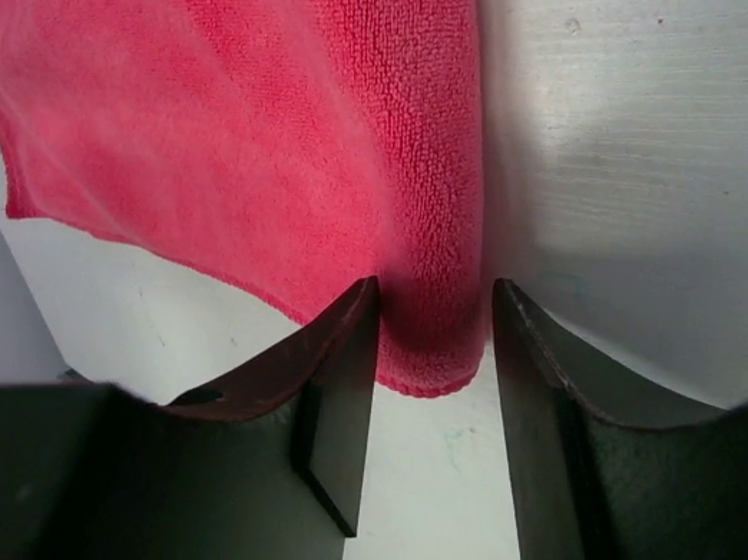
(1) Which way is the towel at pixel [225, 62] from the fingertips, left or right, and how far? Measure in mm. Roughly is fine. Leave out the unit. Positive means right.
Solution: -62
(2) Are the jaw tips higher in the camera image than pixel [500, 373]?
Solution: yes
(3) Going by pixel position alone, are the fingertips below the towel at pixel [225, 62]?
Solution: yes
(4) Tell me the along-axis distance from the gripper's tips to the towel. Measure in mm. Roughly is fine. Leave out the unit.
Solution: 62
